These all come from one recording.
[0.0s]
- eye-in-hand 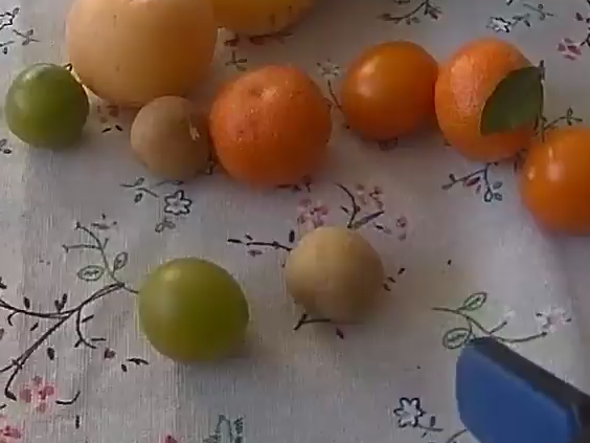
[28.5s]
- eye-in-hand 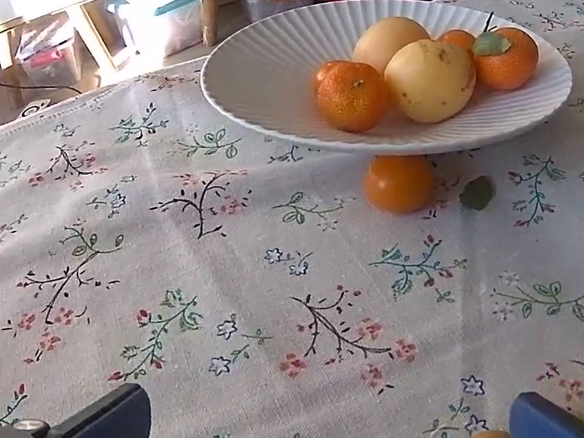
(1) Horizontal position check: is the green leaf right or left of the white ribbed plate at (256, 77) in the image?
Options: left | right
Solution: right
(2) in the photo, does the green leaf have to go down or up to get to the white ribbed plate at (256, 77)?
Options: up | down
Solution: up
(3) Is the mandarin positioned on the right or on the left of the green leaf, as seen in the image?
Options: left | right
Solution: left
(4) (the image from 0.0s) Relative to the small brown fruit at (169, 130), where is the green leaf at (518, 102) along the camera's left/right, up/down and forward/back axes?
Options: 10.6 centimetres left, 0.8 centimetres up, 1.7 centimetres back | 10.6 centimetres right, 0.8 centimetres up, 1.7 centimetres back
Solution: 10.6 centimetres right, 0.8 centimetres up, 1.7 centimetres back
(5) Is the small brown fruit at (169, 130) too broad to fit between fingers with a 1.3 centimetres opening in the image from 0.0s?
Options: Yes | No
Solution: Yes
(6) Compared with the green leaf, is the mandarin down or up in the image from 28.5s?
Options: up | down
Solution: up
